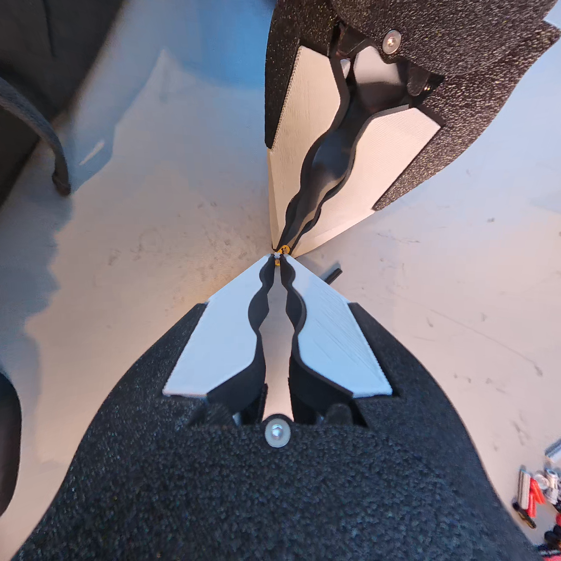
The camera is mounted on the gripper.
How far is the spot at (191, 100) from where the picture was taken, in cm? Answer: 17 cm
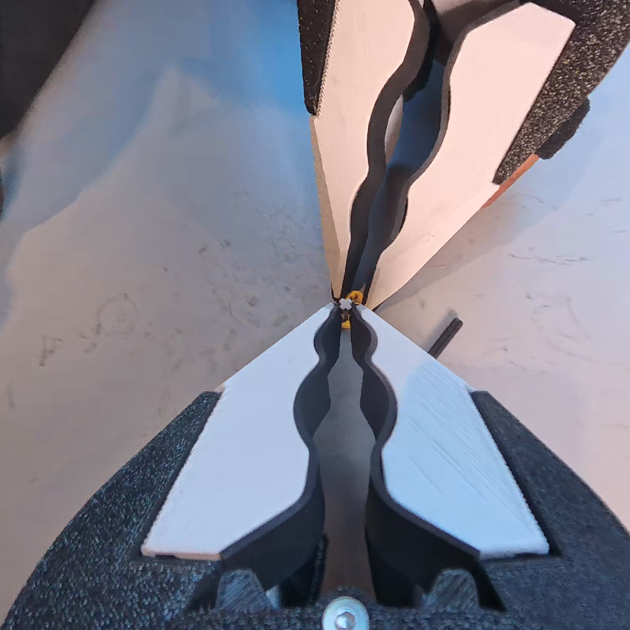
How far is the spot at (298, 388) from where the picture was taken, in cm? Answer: 10 cm
